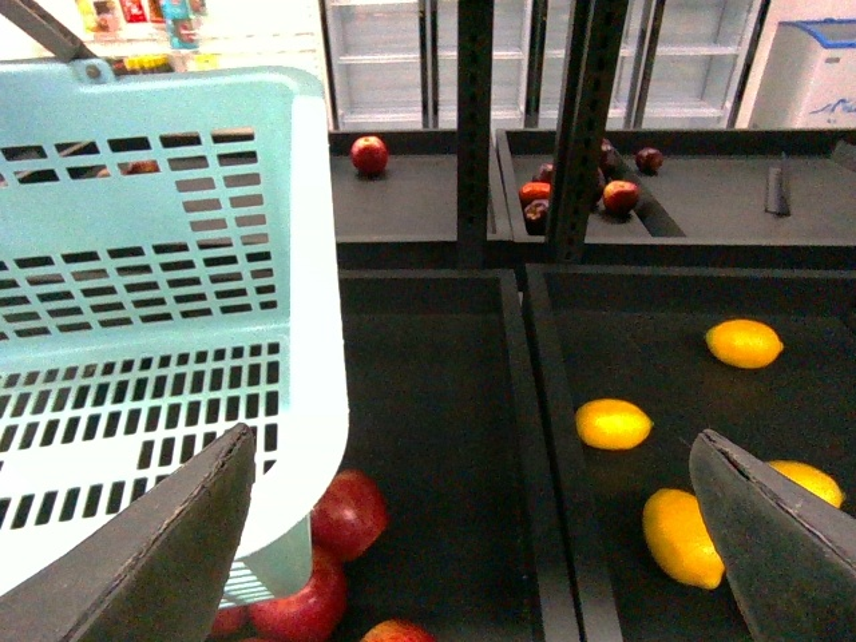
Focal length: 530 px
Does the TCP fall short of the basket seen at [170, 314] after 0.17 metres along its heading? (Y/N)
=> Y
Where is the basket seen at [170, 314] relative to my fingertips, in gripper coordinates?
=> Left by 21.6 centimetres, down by 13.5 centimetres, forward by 29.8 centimetres
